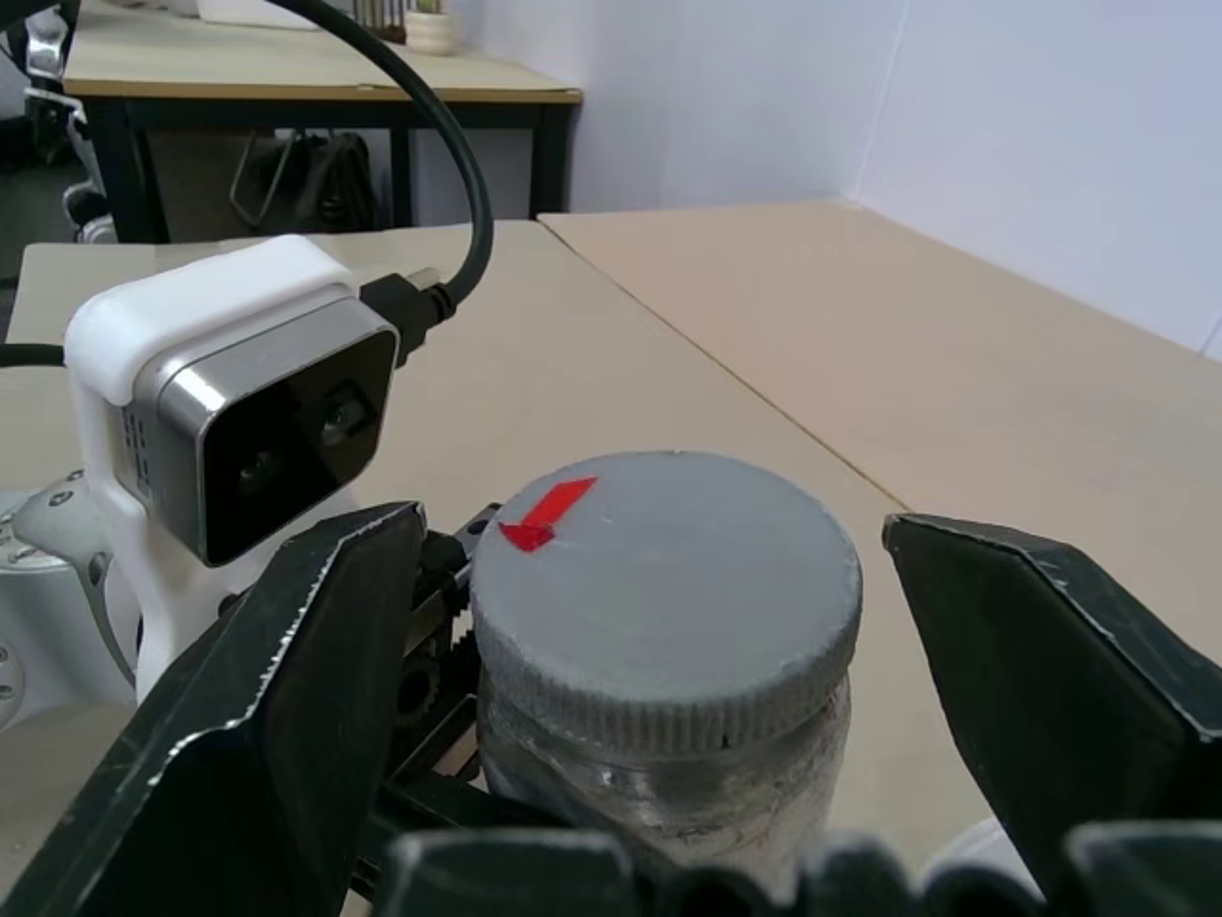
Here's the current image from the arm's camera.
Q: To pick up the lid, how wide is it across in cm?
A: 4.1
